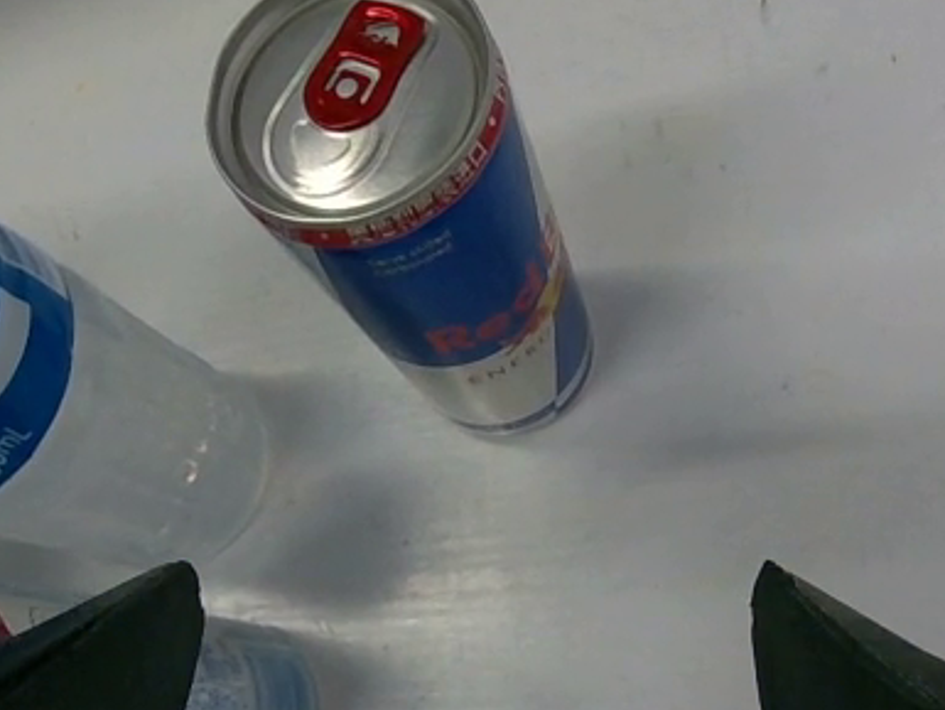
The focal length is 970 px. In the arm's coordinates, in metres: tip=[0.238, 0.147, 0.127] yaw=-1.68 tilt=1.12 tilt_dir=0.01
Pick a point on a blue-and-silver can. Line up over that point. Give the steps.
Blue-and-silver can: pixel (401, 185)
Where the gripper would land: (598, 642)
Gap right in the image ≈ -0.010 m
Gap up in the image ≈ 0.066 m
Image right, in the arm's axes = (cos(yaw), sin(yaw)) = (cos(-1.68), sin(-1.68)) = (-0.109, -0.994)
Image up, in the arm's axes = (-sin(yaw), cos(yaw)) = (0.994, -0.109)
Move = gap right × image right + gap up × image up = -0.010 × (-0.109, -0.994) + 0.066 × (0.994, -0.109) = (0.067, 0.003) m
Target = tip + move = (0.238, 0.147) + (0.067, 0.003) = (0.305, 0.150) m
Length of the move = √(0.067² + 0.003²) = 0.067 m
Lined up before the move (within 0.02 m)? 0.067 ≥ 0.02, so no
